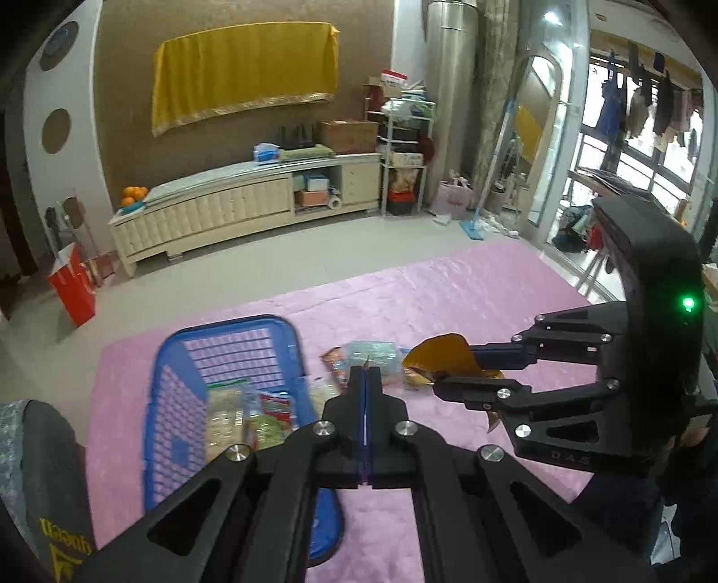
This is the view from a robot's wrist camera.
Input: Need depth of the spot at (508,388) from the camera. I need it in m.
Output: 0.12 metres
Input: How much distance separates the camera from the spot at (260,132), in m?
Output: 1.40 metres
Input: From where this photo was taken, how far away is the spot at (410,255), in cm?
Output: 147 centimetres
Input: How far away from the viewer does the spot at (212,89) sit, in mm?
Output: 1023 millimetres
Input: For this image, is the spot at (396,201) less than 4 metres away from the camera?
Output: yes
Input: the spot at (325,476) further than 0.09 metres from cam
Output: no
